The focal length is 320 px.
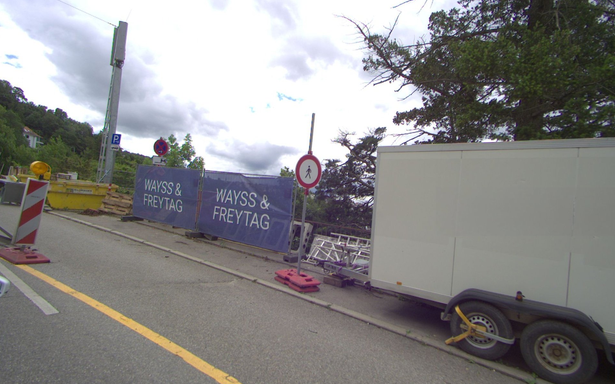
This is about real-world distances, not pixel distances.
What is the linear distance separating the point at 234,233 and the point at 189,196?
217cm

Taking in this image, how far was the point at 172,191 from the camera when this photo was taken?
1009cm

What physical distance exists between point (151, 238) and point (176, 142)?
8997mm

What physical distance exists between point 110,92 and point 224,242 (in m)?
12.6

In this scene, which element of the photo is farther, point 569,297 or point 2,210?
point 2,210

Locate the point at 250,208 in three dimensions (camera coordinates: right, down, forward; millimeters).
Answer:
(-1484, 419, 8280)

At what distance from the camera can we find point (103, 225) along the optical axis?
32.9 ft

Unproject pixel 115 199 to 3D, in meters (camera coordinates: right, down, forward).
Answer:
(-7.58, 0.27, 12.55)

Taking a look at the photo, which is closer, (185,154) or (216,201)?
(216,201)

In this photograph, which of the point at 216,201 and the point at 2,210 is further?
the point at 2,210

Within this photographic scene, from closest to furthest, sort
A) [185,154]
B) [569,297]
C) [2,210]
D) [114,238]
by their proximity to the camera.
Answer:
[569,297]
[114,238]
[2,210]
[185,154]

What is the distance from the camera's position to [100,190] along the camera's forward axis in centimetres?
1292

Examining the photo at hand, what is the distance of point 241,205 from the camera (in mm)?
8498

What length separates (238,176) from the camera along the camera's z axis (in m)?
8.68

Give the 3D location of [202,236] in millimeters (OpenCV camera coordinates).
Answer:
(-3168, 1300, 9527)

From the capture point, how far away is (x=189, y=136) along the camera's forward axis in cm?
1594

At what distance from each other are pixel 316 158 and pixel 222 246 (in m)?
4.28

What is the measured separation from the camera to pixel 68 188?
1228 cm

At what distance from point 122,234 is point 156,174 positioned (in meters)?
2.59

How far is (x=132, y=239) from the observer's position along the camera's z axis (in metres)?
8.28

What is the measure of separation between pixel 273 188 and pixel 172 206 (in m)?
4.10

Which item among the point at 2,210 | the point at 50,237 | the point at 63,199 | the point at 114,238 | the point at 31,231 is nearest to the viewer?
the point at 31,231

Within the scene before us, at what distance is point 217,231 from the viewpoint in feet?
29.3
